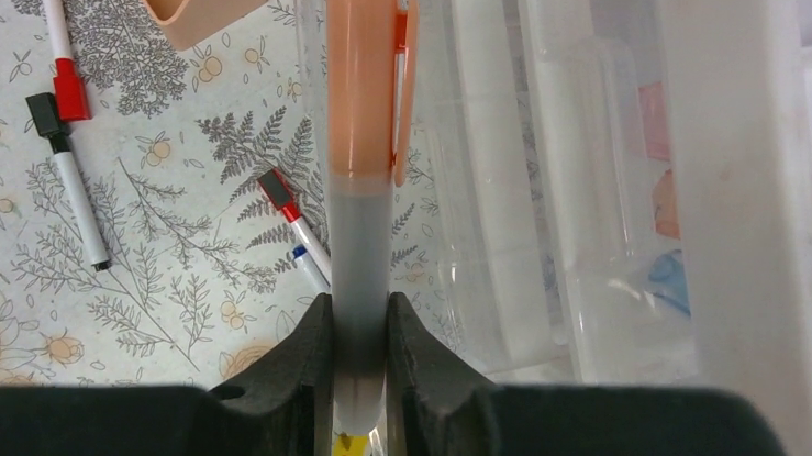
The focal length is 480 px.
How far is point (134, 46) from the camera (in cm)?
28.1
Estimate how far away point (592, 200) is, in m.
0.183
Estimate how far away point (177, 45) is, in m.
0.278
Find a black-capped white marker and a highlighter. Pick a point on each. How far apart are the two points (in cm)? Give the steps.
Black-capped white marker: pixel (42, 106), depth ≈ 26.3 cm
Highlighter: pixel (369, 26), depth ≈ 9.3 cm
Offset across the image ≈ 18.4 cm
Depth offset = 26.3 - 9.3 = 17.0 cm
Distance = sqrt(offset across the image^2 + depth offset^2) = sqrt(18.4^2 + 17.0^2) = 25.1 cm
